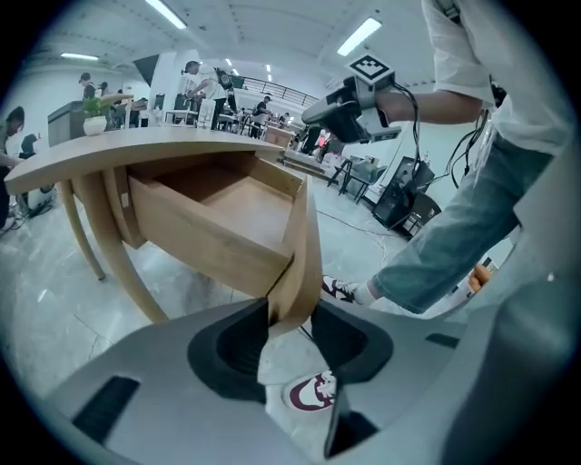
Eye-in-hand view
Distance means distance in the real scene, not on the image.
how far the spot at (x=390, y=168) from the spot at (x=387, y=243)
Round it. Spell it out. Two hundred twenty-one centimetres
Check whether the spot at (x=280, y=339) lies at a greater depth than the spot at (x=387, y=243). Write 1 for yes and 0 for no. 0
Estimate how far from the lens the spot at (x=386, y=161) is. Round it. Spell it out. Two hundred fifty-three centimetres
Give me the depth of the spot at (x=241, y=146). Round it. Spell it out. Twenty-three centimetres
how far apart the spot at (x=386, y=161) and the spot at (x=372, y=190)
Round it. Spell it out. Seventy-eight centimetres
